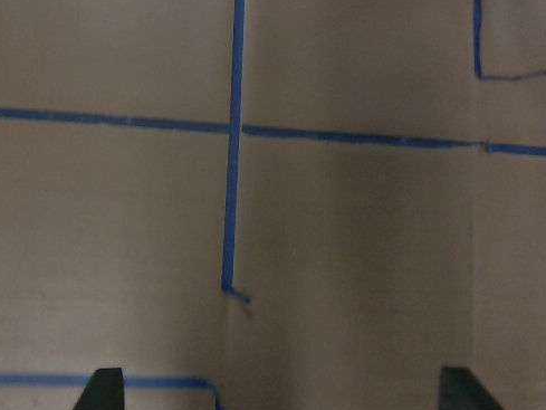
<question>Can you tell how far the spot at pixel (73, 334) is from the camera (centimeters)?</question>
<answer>44.6</answer>
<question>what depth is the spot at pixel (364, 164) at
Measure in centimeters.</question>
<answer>50.5</answer>
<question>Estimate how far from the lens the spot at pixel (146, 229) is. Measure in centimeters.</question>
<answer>46.3</answer>
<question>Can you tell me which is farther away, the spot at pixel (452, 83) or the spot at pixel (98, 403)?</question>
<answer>spot at pixel (452, 83)</answer>
